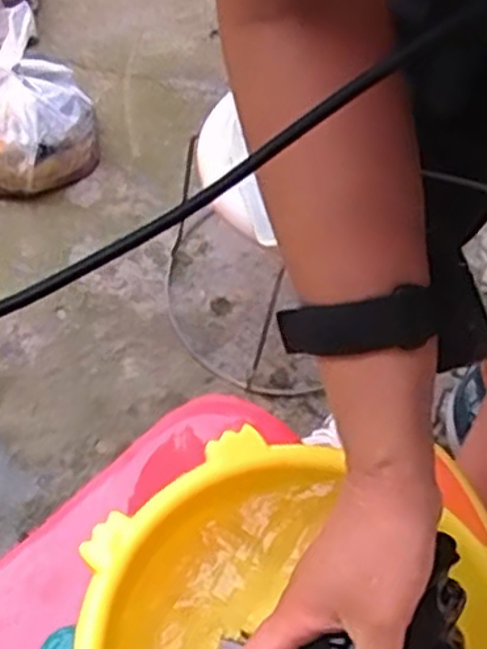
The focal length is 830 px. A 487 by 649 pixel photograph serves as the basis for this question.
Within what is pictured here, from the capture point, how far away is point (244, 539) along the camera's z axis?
0.513 metres

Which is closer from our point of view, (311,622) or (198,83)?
(311,622)

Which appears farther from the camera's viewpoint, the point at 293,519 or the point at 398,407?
the point at 293,519

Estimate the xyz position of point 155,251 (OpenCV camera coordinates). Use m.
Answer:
(-0.132, -0.109, 1.238)

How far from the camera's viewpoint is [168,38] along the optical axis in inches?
58.28

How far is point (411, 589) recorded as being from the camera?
36.6 cm

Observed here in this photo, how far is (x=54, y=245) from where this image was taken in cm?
123.8

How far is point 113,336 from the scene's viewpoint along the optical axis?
118.7 centimetres

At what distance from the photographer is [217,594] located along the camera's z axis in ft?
1.634

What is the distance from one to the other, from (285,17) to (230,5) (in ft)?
0.077

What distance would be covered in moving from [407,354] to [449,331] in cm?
4.0

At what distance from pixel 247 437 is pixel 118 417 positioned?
2.065 ft

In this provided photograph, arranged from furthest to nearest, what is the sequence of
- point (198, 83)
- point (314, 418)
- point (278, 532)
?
1. point (198, 83)
2. point (314, 418)
3. point (278, 532)

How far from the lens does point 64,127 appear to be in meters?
1.239

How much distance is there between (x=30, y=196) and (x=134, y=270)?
207 mm

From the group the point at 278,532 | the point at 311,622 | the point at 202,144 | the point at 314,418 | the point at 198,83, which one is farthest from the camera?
the point at 198,83

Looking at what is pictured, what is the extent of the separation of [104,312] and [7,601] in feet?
2.333

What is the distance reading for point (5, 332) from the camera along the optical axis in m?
1.147

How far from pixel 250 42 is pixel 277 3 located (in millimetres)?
17

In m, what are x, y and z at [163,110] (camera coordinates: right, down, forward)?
(-0.136, -0.357, 1.404)

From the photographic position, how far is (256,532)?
0.514 m

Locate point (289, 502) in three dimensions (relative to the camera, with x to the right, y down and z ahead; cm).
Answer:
(2.9, 11.4, 52.2)
